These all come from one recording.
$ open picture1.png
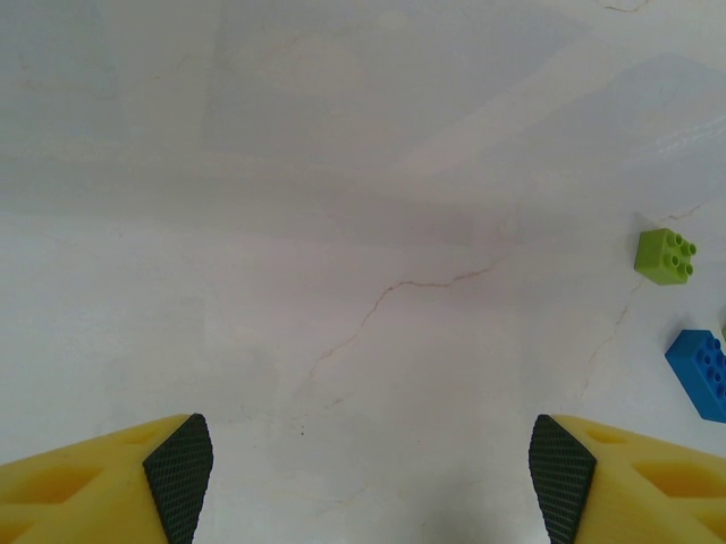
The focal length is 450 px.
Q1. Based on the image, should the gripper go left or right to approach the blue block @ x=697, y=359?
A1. right

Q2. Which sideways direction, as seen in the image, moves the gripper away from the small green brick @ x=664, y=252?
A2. left

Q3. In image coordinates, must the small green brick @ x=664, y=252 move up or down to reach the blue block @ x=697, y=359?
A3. down

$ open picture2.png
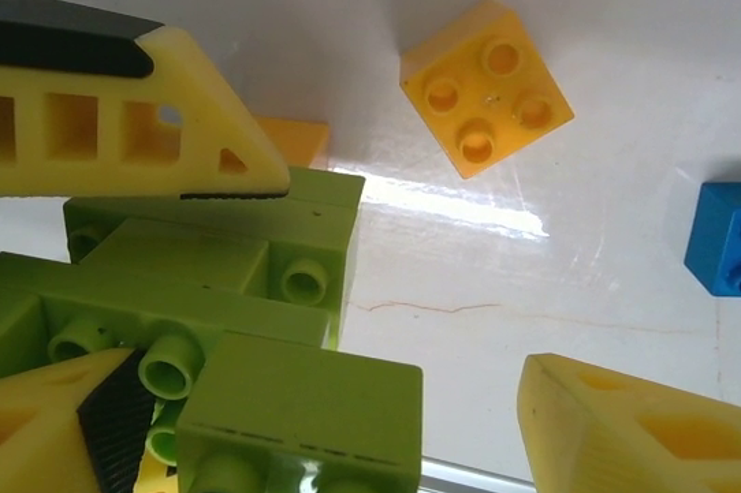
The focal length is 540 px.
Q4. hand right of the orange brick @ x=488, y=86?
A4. no

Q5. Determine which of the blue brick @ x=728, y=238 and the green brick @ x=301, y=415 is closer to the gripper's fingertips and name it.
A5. the green brick

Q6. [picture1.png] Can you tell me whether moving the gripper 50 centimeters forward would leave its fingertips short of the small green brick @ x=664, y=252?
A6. no

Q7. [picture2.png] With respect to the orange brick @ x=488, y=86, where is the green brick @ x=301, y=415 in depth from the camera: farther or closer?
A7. closer

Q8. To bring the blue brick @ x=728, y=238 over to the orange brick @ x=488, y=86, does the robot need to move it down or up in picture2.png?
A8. up

